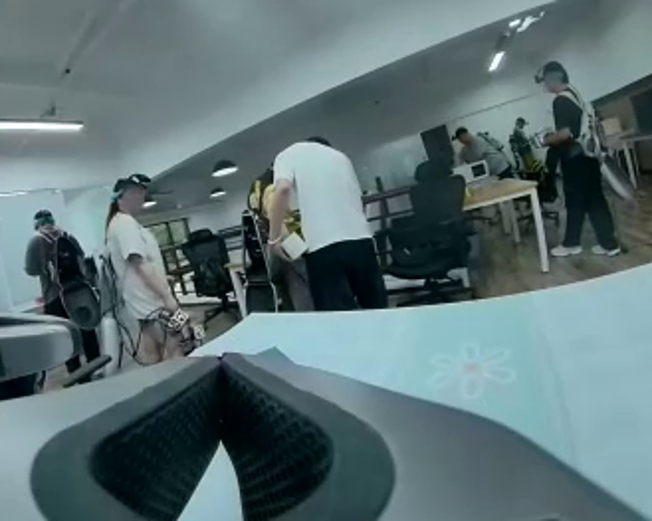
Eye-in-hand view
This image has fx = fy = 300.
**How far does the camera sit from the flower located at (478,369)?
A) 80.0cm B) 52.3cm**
B)

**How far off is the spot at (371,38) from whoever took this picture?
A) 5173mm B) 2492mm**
B)

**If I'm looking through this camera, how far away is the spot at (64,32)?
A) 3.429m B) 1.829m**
B)

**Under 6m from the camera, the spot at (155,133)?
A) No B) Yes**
B)

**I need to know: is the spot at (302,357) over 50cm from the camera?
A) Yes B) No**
A)

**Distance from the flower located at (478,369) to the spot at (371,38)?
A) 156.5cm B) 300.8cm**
B)

